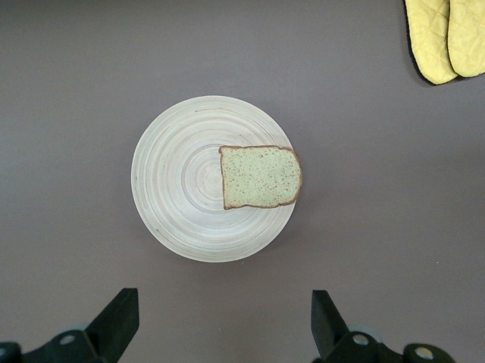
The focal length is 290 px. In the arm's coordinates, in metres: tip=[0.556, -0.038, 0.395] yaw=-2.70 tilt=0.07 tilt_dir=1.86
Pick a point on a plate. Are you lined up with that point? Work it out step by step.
Plate: at (176, 168)
Going straight down, the gripper lands at: (241, 187)
Gap right in the picture ≈ -0.118 m
Gap up in the picture ≈ 0.035 m
Picture right, in the arm's axes = (cos(yaw), sin(yaw)) = (cos(-2.70), sin(-2.70)) = (-0.904, -0.427)
Picture up, in the arm's axes = (-sin(yaw), cos(yaw)) = (0.427, -0.904)
Move = gap right · picture right + gap up · picture up = -0.118 · (-0.904, -0.427) + 0.035 · (0.427, -0.904) = (0.122, 0.019) m
Target = tip + move = (0.556, -0.038) + (0.122, 0.019) = (0.678, -0.019) m
Length of the move = √(0.122² + 0.019²) = 0.123 m
Lined up (within 0.02 m)? 0.123 ≥ 0.02, so no
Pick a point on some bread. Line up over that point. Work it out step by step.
Bread: at (261, 175)
Going straight down, the gripper lands at: (241, 187)
Gap right in the picture ≈ 0.037 m
Gap up in the picture ≈ 0.021 m
Picture right, in the arm's axes = (cos(yaw), sin(yaw)) = (cos(-2.70), sin(-2.70)) = (-0.904, -0.427)
Picture up, in the arm's axes = (-sin(yaw), cos(yaw)) = (0.427, -0.904)
Move = gap right · picture right + gap up · picture up = 0.037 · (-0.904, -0.427) + 0.021 · (0.427, -0.904) = (-0.024, -0.035) m
Target = tip + move = (0.556, -0.038) + (-0.024, -0.035) = (0.532, -0.073) m
Length of the move = √((-0.024)² + (-0.035)²) = 0.042 m
Lined up to begin with (within 0.02 m)? 0.042 ≥ 0.02, so no
